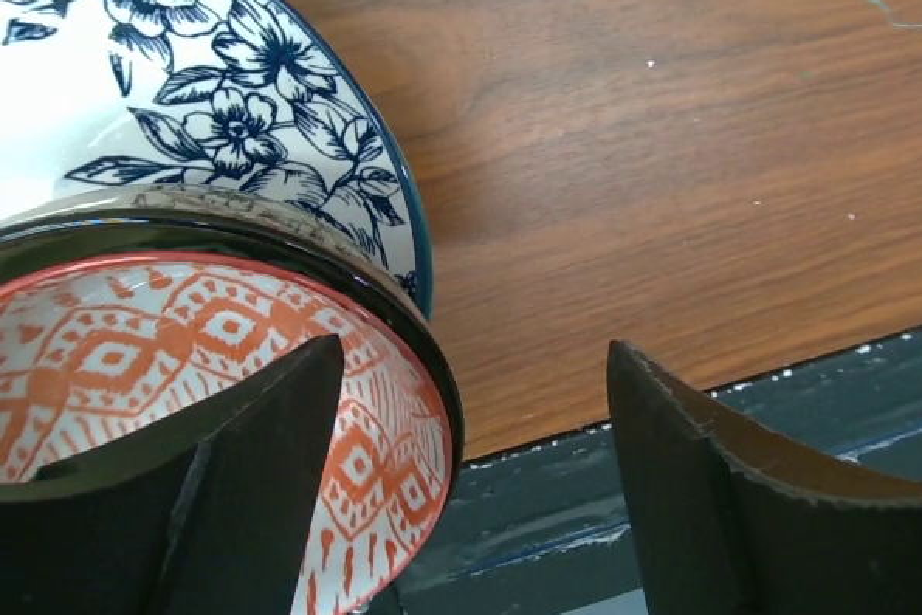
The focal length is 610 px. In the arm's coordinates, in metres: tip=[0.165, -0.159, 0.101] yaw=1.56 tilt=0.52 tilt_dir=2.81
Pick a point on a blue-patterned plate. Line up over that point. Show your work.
Blue-patterned plate: at (157, 65)
Where the gripper would land: (439, 230)
Error right in the image ≈ -0.076 m
Error up in the image ≈ 0.064 m
Image right, in the arm's axes = (cos(yaw), sin(yaw)) = (cos(1.56), sin(1.56)) = (0.011, 1.000)
Image up, in the arm's axes = (-sin(yaw), cos(yaw)) = (-1.000, 0.011)
Move = error right × image right + error up × image up = -0.076 × (0.011, 1.000) + 0.064 × (-1.000, 0.011) = (-0.065, -0.075) m
Target = tip + move = (0.165, -0.159) + (-0.065, -0.075) = (0.100, -0.234) m
Distance to move = √((-0.065)² + (-0.075)²) = 0.099 m
Lined up already (within 0.02 m)? 0.099 ≥ 0.02, so no
